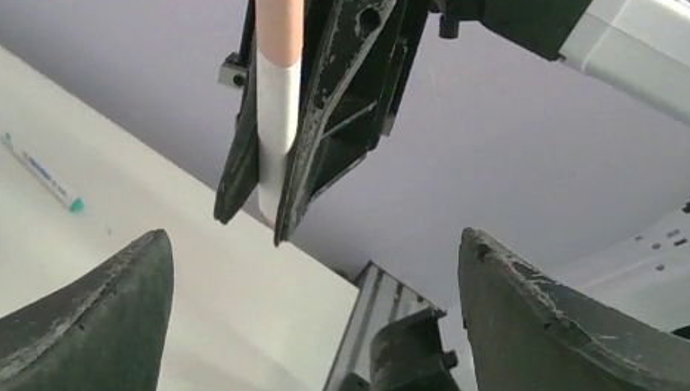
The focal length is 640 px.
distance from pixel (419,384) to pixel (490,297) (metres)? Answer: Close to 0.335 m.
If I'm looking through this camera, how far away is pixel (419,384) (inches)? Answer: Around 17.2 in.
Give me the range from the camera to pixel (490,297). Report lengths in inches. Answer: About 4.8 in from the camera.
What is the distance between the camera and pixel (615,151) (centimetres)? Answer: About 71.1 cm.
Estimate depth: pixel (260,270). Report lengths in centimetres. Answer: I'd say 67.7 cm.
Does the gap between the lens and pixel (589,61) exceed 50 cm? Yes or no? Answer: no
